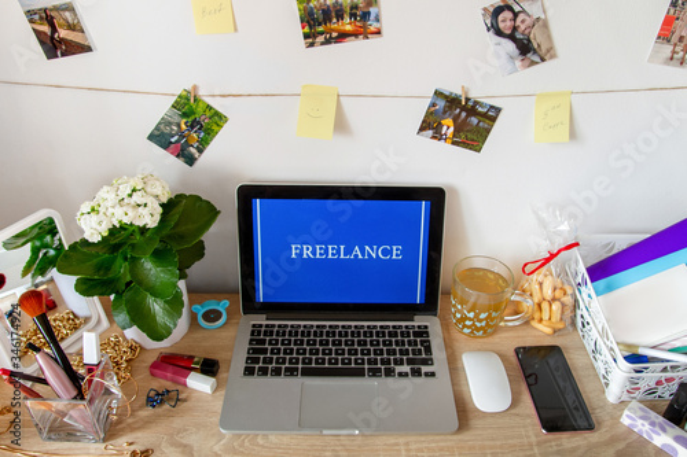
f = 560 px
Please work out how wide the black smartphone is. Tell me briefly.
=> About 6cm across.
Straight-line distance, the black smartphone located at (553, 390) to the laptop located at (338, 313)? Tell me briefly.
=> 32cm or so.
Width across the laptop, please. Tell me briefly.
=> Looks like 29cm.
